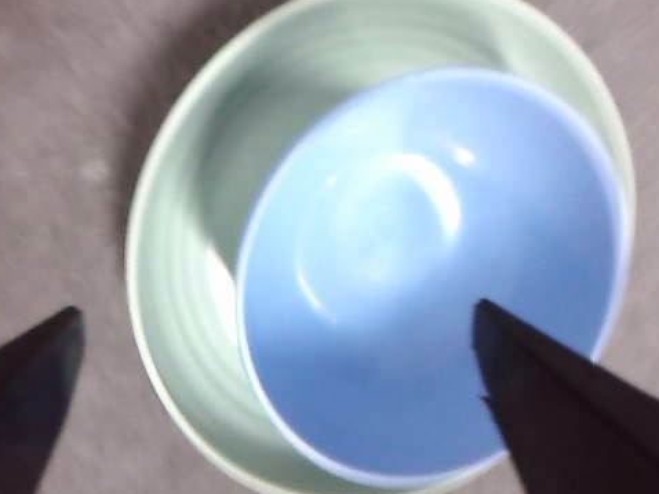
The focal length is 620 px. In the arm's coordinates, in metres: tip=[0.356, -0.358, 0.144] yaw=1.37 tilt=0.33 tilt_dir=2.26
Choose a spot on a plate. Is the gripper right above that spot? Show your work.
Plate: pixel (201, 211)
Spot straight below the gripper: (240, 251)
Gap right in the picture ≈ -0.006 m
Gap up in the picture ≈ 0.003 m
Picture right, in the arm's axes = (cos(yaw), sin(yaw)) = (cos(1.37), sin(1.37)) = (0.199, 0.980)
Picture up, in the arm's axes = (-sin(yaw), cos(yaw)) = (-0.980, 0.199)
Move = gap right × picture right + gap up × picture up = -0.006 × (0.199, 0.980) + 0.003 × (-0.980, 0.199) = (-0.004, -0.005) m
Goal = tip + move = (0.356, -0.358) + (-0.004, -0.005) = (0.352, -0.363) m
Distance to move = √((-0.004)² + (-0.005)²) = 0.006 m
Lined up (within 0.02 m)? 0.006 < 0.02, so yes
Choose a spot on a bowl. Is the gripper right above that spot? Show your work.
Bowl: pixel (429, 267)
Spot straight below the gripper: (240, 251)
Gap right in the picture ≈ 0.086 m
Gap up in the picture ≈ -0.023 m
Picture right, in the arm's axes = (cos(yaw), sin(yaw)) = (cos(1.37), sin(1.37)) = (0.199, 0.980)
Picture up, in the arm's axes = (-sin(yaw), cos(yaw)) = (-0.980, 0.199)
Move = gap right × picture right + gap up × picture up = 0.086 × (0.199, 0.980) + (-0.023) × (-0.980, 0.199) = (0.040, 0.080) m
Goal = tip + move = (0.356, -0.358) + (0.040, 0.080) = (0.396, -0.278) m
Distance to move = √(0.040² + 0.080²) = 0.089 m
Lined up (within 0.02 m)? 0.089 ≥ 0.02, so no
